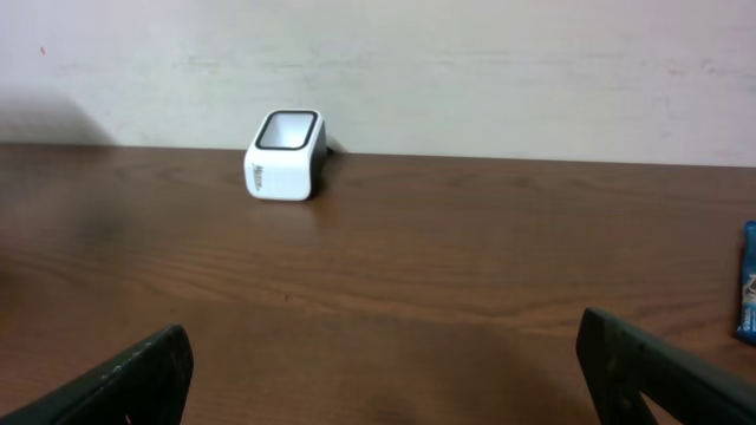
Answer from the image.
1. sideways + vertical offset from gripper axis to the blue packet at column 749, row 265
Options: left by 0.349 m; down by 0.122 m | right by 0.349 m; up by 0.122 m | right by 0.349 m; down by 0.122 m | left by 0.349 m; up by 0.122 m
right by 0.349 m; down by 0.122 m
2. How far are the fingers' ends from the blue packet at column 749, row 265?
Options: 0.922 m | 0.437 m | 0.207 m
0.437 m
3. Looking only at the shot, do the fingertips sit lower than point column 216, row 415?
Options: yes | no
no
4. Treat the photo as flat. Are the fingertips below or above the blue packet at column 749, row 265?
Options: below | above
below
